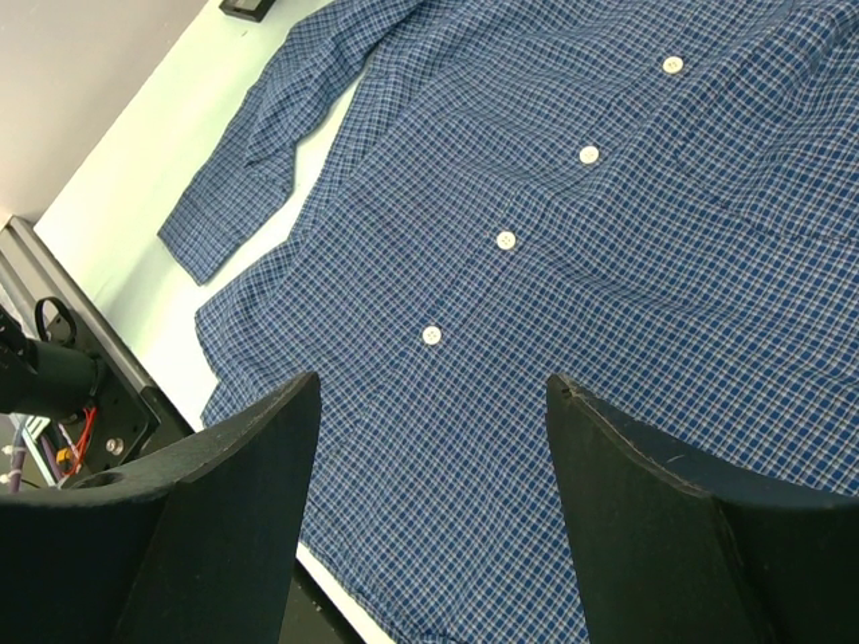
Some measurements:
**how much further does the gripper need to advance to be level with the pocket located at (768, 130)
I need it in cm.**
21.0 cm.

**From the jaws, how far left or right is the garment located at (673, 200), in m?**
0.149 m to the right.

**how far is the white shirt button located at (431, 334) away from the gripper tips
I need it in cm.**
21.7 cm.

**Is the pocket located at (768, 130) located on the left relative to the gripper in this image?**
No.

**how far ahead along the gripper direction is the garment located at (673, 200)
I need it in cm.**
18.4 cm.

